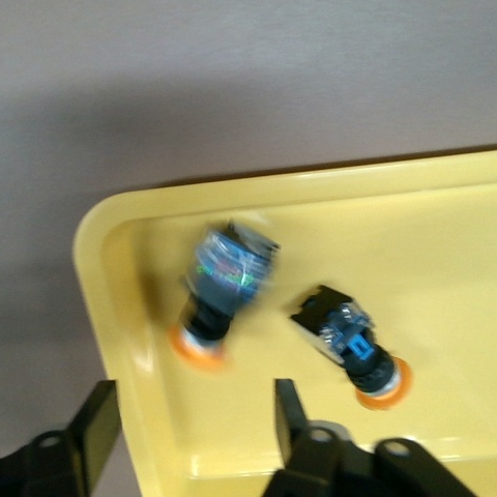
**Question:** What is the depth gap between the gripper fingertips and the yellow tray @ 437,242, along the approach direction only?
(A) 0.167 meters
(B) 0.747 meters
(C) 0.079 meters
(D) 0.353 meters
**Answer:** C

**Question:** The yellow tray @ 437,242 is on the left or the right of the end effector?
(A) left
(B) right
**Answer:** B

